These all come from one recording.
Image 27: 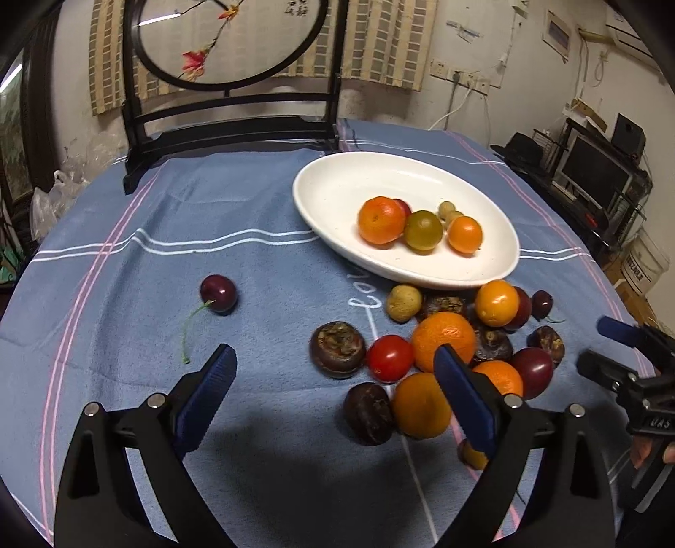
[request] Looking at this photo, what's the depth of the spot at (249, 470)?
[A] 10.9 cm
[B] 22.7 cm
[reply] A
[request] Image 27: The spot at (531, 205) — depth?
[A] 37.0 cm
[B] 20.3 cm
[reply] A
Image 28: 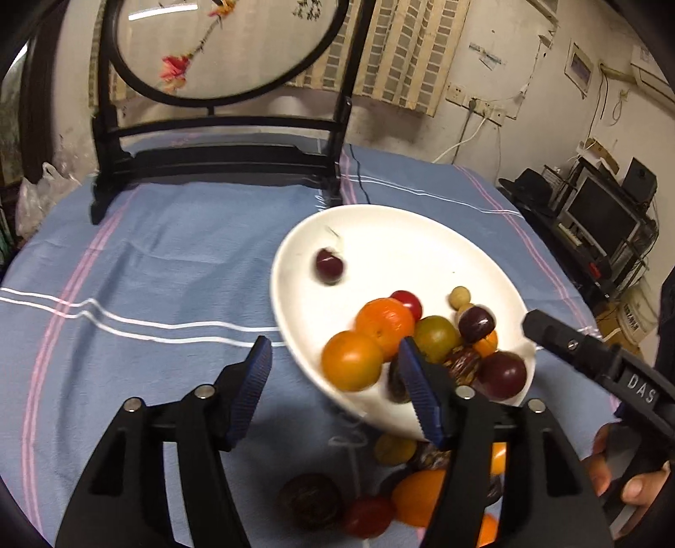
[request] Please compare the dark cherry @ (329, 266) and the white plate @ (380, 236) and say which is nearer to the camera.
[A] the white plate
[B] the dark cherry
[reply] B
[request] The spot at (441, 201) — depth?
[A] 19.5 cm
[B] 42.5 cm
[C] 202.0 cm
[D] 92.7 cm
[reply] B
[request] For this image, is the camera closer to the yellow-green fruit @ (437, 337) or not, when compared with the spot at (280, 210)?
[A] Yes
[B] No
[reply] A
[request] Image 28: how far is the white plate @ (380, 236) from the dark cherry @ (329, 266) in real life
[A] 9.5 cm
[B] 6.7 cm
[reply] A
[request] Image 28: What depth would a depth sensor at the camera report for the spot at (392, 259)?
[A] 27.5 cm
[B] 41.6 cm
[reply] A
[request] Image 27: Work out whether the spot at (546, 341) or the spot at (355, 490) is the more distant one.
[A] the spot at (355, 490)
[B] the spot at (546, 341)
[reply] B
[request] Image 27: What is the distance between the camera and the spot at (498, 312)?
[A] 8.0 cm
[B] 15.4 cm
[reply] B
